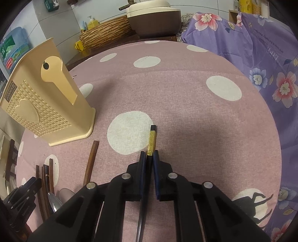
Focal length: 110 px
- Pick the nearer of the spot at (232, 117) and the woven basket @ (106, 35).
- the spot at (232, 117)
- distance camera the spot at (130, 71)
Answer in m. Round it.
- 0.24 meters
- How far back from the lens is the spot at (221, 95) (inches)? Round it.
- 6 inches
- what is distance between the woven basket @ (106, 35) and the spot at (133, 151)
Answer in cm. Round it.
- 60 centimeters
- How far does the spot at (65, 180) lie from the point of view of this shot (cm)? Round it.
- 13 centimeters
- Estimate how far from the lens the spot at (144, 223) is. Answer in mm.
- 87 millimeters
